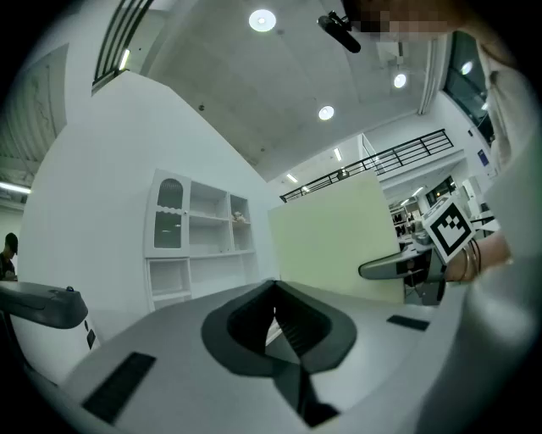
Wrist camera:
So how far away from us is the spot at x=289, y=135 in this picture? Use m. 4.33m
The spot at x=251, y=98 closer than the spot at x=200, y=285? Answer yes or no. no
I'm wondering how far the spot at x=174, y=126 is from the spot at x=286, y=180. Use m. 5.98m
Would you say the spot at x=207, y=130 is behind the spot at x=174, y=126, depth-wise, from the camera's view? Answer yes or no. yes
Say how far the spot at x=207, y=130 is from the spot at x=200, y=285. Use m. 1.99m
